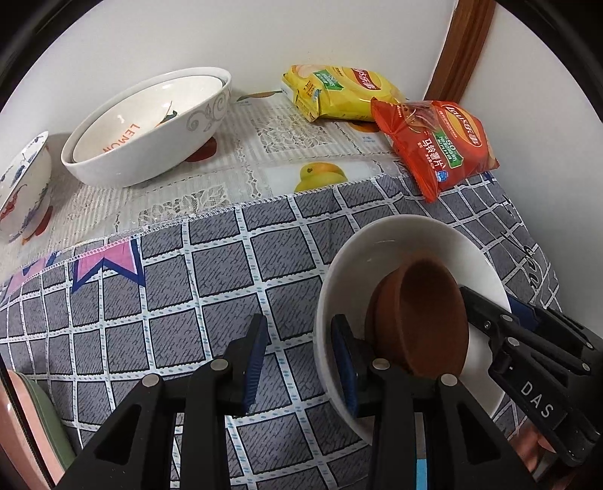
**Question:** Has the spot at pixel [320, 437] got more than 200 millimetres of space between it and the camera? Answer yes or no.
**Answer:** No.

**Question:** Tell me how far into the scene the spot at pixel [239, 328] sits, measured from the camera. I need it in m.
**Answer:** It's roughly 0.134 metres from the lens.

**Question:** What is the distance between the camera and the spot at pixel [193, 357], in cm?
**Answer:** Depth: 12.4 centimetres.

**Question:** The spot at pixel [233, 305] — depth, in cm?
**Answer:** Close to 14.0 centimetres.

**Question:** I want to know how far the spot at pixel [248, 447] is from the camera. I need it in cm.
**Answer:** I'd estimate 10.2 centimetres.

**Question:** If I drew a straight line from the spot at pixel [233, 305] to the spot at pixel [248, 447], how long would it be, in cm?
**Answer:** About 9.1 centimetres.

